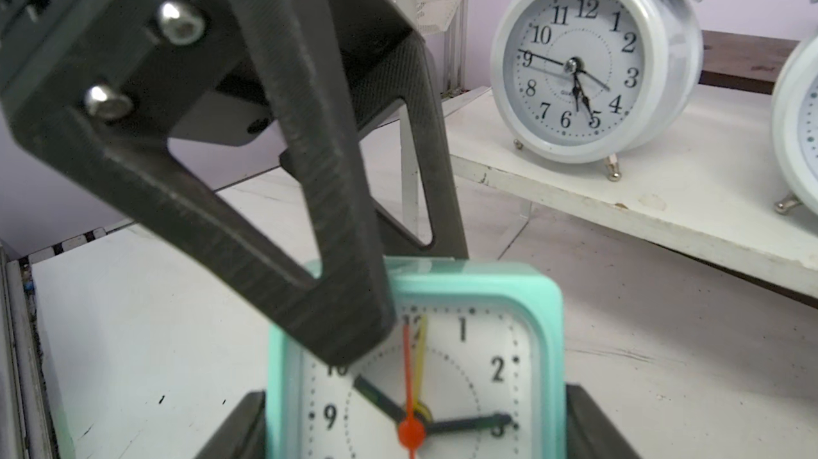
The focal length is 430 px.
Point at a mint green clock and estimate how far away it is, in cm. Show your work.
Location: (418, 441)
Opposite edges: (266, 409), (564, 409)
Size in pixels = 564 − 266 = 298 px
Real size ≈ 5.7 cm
Distance = focal length × real size / size in pixels = 430 × 5.7 / 298 = 8.2 cm
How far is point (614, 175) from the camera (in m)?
0.204
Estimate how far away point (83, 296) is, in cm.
38.6
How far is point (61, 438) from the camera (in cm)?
27.7
